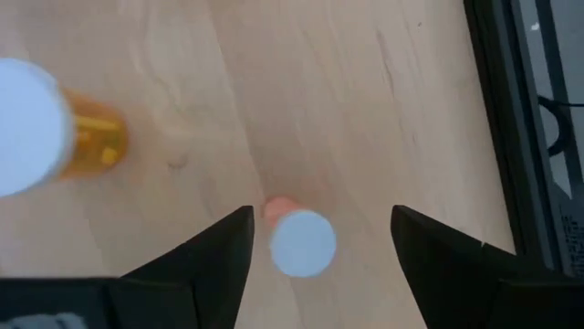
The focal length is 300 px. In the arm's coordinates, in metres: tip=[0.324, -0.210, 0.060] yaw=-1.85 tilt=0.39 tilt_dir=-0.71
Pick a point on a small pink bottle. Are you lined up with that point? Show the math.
Small pink bottle: pixel (303, 242)
Where the gripper would land: (317, 213)
Gap right in the image ≈ -0.006 m
Gap up in the image ≈ -0.011 m
Image right, in the arm's axes = (cos(yaw), sin(yaw)) = (cos(-1.85), sin(-1.85)) = (-0.276, -0.961)
Image up, in the arm's axes = (-sin(yaw), cos(yaw)) = (0.961, -0.276)
Move = gap right × image right + gap up × image up = -0.006 × (-0.276, -0.961) + (-0.011) × (0.961, -0.276) = (-0.009, 0.009) m
Goal = tip + move = (0.324, -0.210) + (-0.009, 0.009) = (0.315, -0.201) m
Distance to move = √((-0.009)² + 0.009²) = 0.013 m
Lined up (within 0.02 m)? 0.013 < 0.02, so yes
